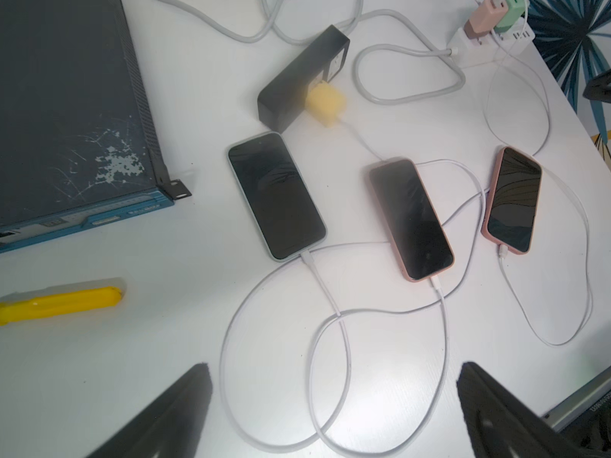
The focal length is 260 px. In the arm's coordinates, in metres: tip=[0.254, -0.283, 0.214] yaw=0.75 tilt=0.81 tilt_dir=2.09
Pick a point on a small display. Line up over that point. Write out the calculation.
Small display: pixel (271, 183)
Spot straight below the gripper: (291, 334)
Gap right in the image ≈ -0.031 m
Gap up in the image ≈ 0.162 m
Image right, in the arm's axes = (cos(yaw), sin(yaw)) = (cos(0.75), sin(0.75)) = (0.732, 0.682)
Image up, in the arm's axes = (-sin(yaw), cos(yaw)) = (-0.682, 0.732)
Move = gap right * image right + gap up * image up = -0.031 * (0.732, 0.682) + 0.162 * (-0.682, 0.732) = (-0.133, 0.097) m
Goal = tip + move = (0.254, -0.283) + (-0.133, 0.097) = (0.121, -0.186) m
Length of the move = sqrt((-0.133)^2 + 0.097^2) = 0.165 m
Lined up before the move (within 0.02 m)? 0.165 >= 0.02, so no
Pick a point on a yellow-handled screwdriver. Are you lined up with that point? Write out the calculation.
Yellow-handled screwdriver: pixel (29, 312)
Spot straight below the gripper: (291, 334)
Gap right in the image ≈ -0.234 m
Gap up in the image ≈ 0.022 m
Image right, in the arm's axes = (cos(yaw), sin(yaw)) = (cos(0.75), sin(0.75)) = (0.732, 0.682)
Image up, in the arm's axes = (-sin(yaw), cos(yaw)) = (-0.682, 0.732)
Move = gap right * image right + gap up * image up = -0.234 * (0.732, 0.682) + 0.022 * (-0.682, 0.732) = (-0.186, -0.143) m
Goal = tip + move = (0.254, -0.283) + (-0.186, -0.143) = (0.068, -0.426) m
Length of the move = sqrt((-0.186)^2 + (-0.143)^2) = 0.235 m
Lined up (within 0.02 m)? 0.235 >= 0.02, so no
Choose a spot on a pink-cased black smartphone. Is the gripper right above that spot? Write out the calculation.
Pink-cased black smartphone: pixel (508, 224)
Spot straight below the gripper: (291, 334)
Gap right in the image ≈ 0.300 m
Gap up in the image ≈ 0.132 m
Image right, in the arm's axes = (cos(yaw), sin(yaw)) = (cos(0.75), sin(0.75)) = (0.732, 0.682)
Image up, in the arm's axes = (-sin(yaw), cos(yaw)) = (-0.682, 0.732)
Move = gap right * image right + gap up * image up = 0.300 * (0.732, 0.682) + 0.132 * (-0.682, 0.732) = (0.130, 0.301) m
Goal = tip + move = (0.254, -0.283) + (0.130, 0.301) = (0.384, 0.018) m
Length of the move = sqrt(0.130^2 + 0.301^2) = 0.328 m
Lined up (within 0.02 m)? 0.328 >= 0.02, so no
